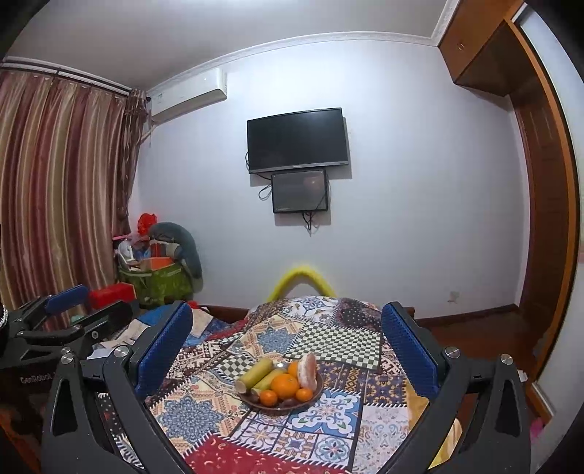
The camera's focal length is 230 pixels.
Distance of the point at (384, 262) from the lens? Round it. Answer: 5 feet
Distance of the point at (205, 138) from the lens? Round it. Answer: 6 feet
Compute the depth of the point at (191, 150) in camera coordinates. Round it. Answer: 6 feet
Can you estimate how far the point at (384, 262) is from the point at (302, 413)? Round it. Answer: 5 feet
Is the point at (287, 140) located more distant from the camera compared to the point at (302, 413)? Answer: yes
